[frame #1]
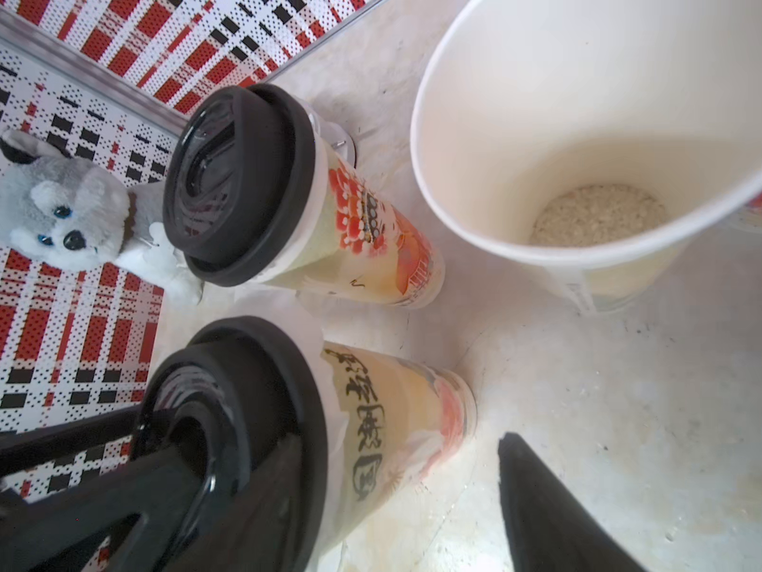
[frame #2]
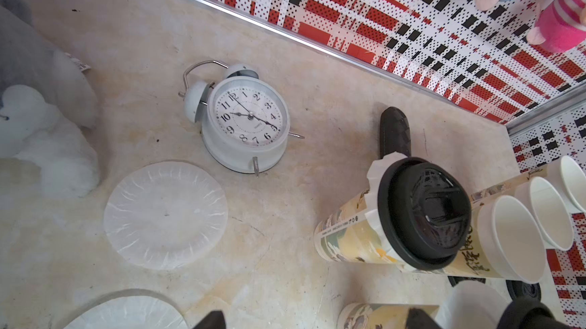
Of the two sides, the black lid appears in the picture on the right.
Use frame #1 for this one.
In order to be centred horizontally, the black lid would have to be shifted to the right.
